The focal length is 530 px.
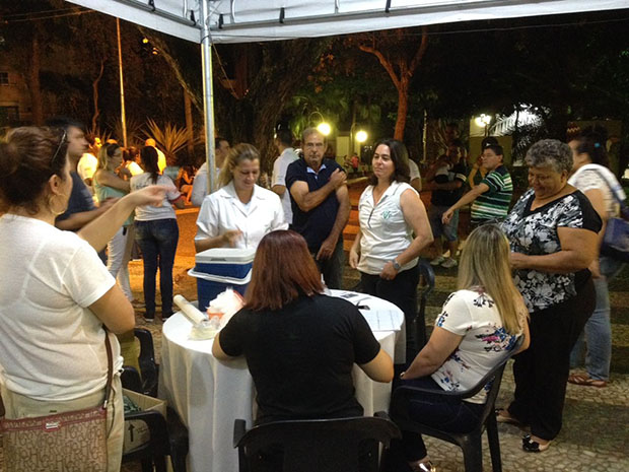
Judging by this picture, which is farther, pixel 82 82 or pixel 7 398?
pixel 82 82

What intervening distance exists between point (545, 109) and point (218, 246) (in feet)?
55.1

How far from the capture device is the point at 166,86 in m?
26.2

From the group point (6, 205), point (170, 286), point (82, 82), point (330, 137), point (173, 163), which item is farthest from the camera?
point (330, 137)

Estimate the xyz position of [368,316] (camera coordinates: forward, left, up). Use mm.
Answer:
(2777, -282, -416)

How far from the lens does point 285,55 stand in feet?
21.5

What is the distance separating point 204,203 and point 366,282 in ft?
4.13

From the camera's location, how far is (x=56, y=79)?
26125mm

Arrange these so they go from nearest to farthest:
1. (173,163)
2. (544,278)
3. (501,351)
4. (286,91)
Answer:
(501,351), (544,278), (286,91), (173,163)

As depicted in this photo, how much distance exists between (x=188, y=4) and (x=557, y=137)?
47.4 ft

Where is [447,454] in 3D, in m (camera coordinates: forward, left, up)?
(3.14, -0.78, -1.28)

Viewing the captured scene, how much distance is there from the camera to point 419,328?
3822 millimetres

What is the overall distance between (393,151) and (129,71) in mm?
24378

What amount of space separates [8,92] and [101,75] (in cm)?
661

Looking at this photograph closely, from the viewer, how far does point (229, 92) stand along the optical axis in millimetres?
6730

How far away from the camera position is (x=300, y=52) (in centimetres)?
661

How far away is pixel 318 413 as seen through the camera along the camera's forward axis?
197 cm

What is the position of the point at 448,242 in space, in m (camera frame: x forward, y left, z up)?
(7.75, -1.95, -0.09)

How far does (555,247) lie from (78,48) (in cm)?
2542

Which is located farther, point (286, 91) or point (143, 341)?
point (286, 91)

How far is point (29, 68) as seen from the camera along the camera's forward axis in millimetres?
20422

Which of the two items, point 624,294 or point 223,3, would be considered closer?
point 223,3

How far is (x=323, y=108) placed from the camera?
92.8 ft
